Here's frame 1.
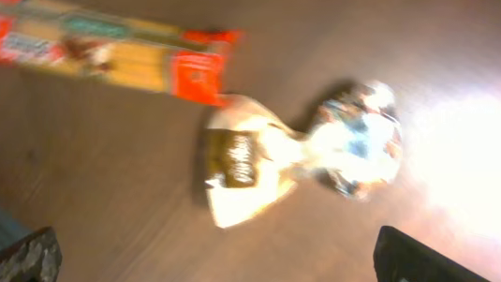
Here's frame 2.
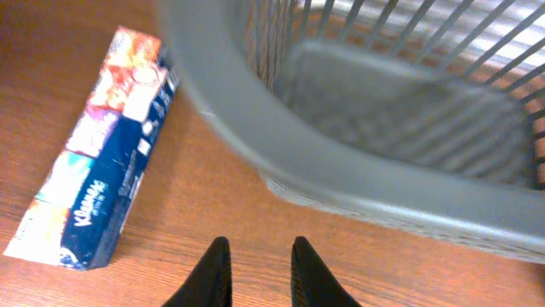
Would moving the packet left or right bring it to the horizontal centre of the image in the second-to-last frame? right
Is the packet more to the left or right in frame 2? left
